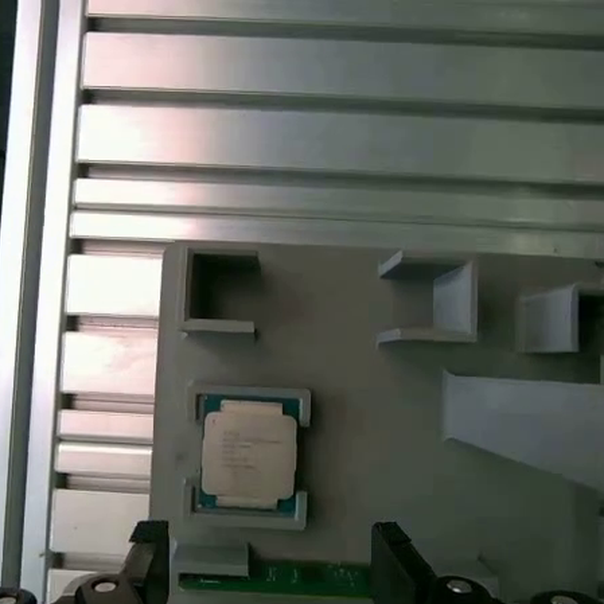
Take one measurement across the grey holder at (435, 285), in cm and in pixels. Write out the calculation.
Real size ≈ 3.6 cm
Edge pixels: (427, 253), (427, 341)
Size in the image = 341 - 253 = 88 px
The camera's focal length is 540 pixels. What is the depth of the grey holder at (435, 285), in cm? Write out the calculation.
Distance from the camera = focal length · real size / size in the image = 540 · 3.6 / 88 = 22.1 cm
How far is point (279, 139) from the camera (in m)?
0.252
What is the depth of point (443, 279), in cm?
23.5
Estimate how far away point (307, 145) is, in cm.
25.1
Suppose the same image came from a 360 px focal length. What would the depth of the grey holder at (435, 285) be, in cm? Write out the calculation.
Distance from the camera = focal length · real size / size in the image = 360 · 3.6 / 88 = 14.7 cm
